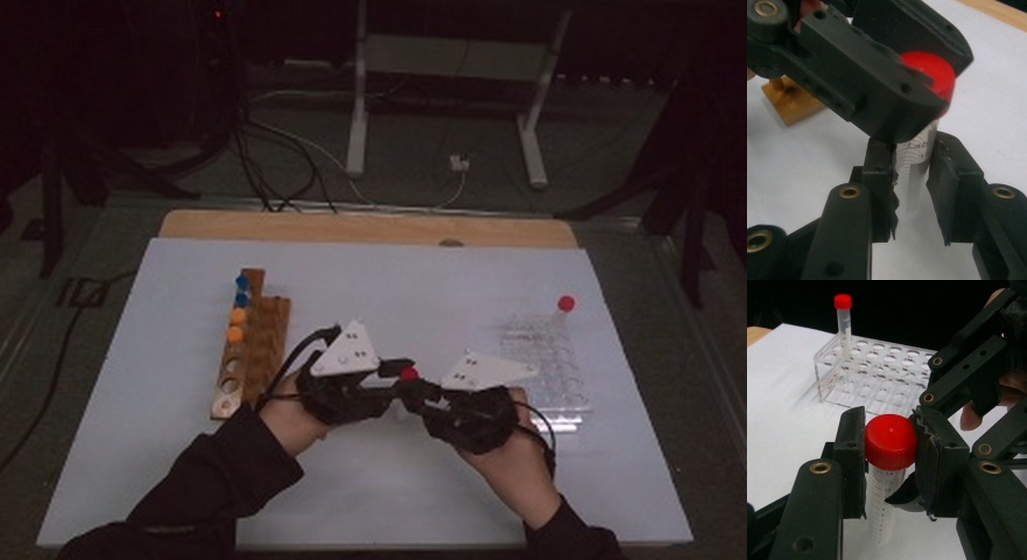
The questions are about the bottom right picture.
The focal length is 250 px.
Determine whether the red cap near (x=891, y=441) is positioned farther from the camera than the point at (x=963, y=359).
nope
Does the point at (x=833, y=461) or the point at (x=860, y=536) sit farther from the camera?
point at (x=860, y=536)
At what distance from the camera does the point at (x=983, y=485) appear (centimetres)? Round it.
6
As seen in the photo, which lies farther from the camera: the point at (x=898, y=391) or the point at (x=923, y=542)?
point at (x=898, y=391)
I'm wondering how far the red cap near (x=891, y=441) is from the point at (x=898, y=391). (Unit: centimetres) Round it.
27
Give the depth of the point at (x=787, y=482) relative to the camera. (Unit: centimetres) Round it.
26
Can you measure the point at (x=787, y=482) to the point at (x=983, y=485) (centimetres)? Round it.
24
